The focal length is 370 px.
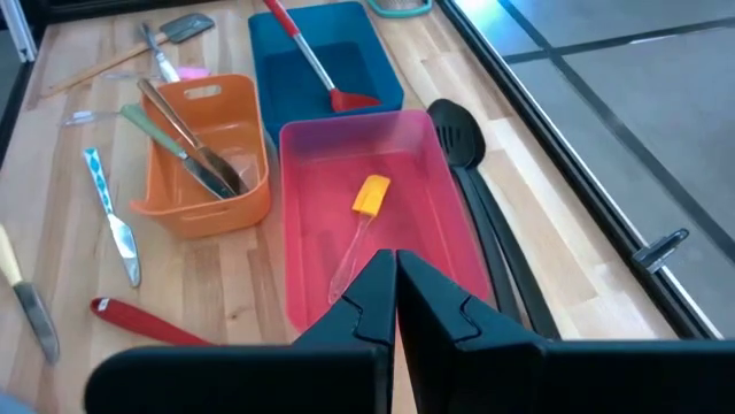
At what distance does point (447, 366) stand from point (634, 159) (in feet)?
6.494

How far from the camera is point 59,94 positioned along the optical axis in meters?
0.581

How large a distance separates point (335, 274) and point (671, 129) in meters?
2.031

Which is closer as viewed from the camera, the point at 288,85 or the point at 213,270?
the point at 213,270

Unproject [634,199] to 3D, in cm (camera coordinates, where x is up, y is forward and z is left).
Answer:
(1.4, 151.4, -110.1)

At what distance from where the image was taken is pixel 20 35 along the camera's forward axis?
618 mm

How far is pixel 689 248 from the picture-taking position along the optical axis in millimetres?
1390

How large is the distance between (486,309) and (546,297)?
1.268ft

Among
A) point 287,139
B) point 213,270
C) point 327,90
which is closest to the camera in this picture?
point 213,270

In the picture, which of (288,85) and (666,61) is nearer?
(288,85)

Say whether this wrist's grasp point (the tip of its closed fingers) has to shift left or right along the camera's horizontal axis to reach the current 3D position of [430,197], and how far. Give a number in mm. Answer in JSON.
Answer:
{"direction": "right", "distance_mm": 71}

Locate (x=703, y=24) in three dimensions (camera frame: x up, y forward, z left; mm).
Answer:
(1069, 2228, -2033)

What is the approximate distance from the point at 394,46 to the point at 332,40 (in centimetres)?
10.9

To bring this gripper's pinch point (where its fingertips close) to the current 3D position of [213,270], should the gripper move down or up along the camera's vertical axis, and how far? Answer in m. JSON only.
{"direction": "down", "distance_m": 0.058}

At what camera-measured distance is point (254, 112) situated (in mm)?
513

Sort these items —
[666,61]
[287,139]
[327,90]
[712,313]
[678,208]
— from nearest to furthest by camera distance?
1. [287,139]
2. [327,90]
3. [712,313]
4. [678,208]
5. [666,61]

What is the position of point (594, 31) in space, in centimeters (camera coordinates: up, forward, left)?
(101.7, 219.7, -136.0)

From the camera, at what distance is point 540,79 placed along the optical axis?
1.939m

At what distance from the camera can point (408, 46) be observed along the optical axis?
2.149ft

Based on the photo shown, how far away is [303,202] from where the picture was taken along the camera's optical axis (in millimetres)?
472

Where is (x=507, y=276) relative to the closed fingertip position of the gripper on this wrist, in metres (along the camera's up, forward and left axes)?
(-0.061, 0.295, -0.143)

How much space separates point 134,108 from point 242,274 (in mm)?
250

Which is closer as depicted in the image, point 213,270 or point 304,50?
point 213,270

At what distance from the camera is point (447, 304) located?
0.073 m

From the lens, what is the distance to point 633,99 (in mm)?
1863

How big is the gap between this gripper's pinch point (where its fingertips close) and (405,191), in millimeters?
377

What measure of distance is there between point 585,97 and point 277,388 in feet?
7.273
